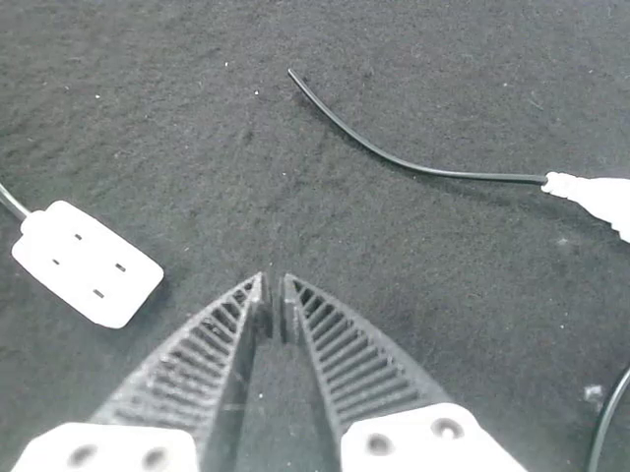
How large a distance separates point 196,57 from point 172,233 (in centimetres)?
9.1

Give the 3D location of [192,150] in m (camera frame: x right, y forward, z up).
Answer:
(-0.053, 0.202, 0.035)

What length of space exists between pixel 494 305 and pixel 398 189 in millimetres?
62

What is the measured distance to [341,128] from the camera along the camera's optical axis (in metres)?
0.207

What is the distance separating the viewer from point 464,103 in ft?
0.698

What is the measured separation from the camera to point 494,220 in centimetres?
19.3

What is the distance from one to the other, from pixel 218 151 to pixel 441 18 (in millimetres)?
134

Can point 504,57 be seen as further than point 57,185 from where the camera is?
Yes

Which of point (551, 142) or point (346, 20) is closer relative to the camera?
point (551, 142)

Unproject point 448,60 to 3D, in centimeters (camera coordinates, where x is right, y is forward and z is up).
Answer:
(6.9, 22.1, 8.3)

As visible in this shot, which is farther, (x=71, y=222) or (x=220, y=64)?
(x=220, y=64)

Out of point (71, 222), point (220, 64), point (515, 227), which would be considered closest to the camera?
point (71, 222)

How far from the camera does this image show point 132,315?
166 mm

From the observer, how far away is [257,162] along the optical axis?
7.91 inches

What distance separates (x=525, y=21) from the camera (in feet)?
0.753

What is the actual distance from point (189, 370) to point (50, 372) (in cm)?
11.1

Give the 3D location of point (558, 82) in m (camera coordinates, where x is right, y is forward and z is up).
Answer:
(0.121, 0.217, 0.071)

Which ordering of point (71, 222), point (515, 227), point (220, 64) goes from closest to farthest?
point (71, 222) < point (515, 227) < point (220, 64)

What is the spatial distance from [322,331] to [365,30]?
0.570 feet

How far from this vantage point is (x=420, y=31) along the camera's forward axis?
22.6 cm

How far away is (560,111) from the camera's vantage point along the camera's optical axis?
0.211m

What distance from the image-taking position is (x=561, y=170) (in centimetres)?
20.0
